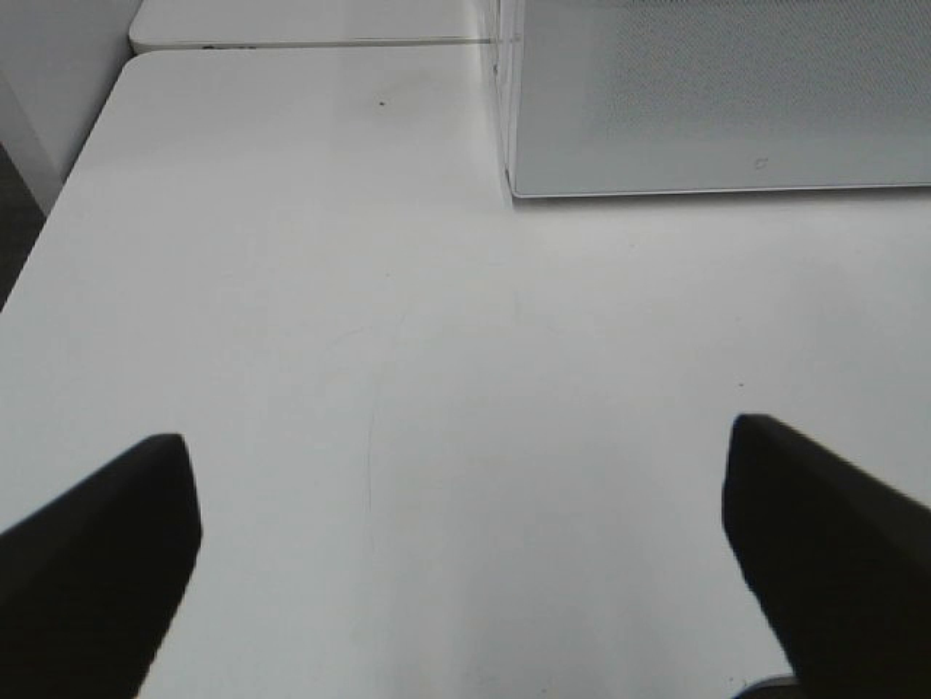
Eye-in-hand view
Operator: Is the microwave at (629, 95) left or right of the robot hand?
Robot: right
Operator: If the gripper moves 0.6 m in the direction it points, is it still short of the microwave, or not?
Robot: no
